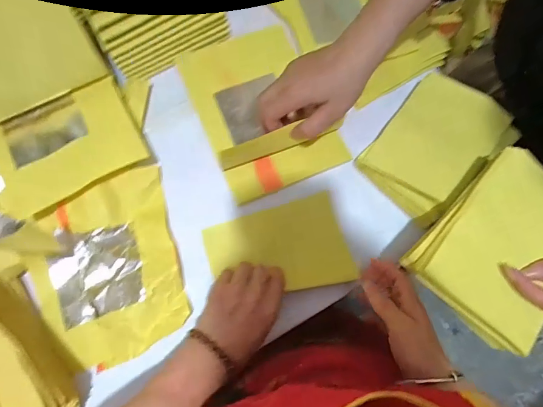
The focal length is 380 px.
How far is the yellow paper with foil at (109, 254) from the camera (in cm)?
44.0
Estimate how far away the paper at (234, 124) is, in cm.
49.0
